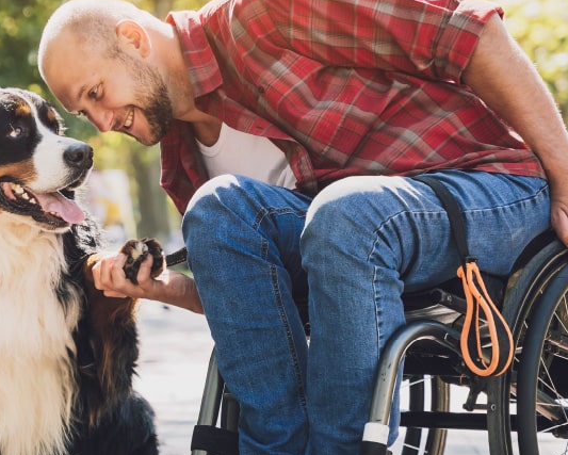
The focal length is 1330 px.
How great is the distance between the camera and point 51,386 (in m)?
3.88

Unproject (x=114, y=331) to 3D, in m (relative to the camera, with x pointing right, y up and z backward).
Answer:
(-0.49, -0.30, -3.83)

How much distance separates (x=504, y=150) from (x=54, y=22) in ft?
4.04

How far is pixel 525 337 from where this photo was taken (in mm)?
3066

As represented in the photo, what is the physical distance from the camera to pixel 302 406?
3.09 metres

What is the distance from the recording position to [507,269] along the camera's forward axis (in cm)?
320

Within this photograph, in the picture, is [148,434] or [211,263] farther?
[148,434]

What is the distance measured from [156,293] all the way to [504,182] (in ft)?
2.98

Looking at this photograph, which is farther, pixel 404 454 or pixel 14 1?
pixel 14 1

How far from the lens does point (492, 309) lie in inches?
117

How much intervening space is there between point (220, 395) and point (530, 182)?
923 millimetres

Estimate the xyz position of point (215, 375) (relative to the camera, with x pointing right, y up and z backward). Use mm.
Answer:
(-167, -364, -3260)

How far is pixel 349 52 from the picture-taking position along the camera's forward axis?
3265 millimetres

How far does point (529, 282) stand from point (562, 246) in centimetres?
16

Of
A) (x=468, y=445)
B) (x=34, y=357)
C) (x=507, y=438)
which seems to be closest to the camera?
(x=507, y=438)

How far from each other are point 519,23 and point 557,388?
2067 centimetres

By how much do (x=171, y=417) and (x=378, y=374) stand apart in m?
4.89

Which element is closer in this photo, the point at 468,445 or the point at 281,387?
the point at 281,387

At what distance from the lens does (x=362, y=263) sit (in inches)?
112

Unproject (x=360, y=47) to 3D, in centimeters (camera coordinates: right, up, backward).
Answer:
(19, 44, -325)

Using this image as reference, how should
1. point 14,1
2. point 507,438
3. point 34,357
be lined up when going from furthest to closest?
1. point 14,1
2. point 34,357
3. point 507,438

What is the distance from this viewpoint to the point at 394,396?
9.70 feet

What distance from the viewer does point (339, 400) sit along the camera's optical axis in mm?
2878
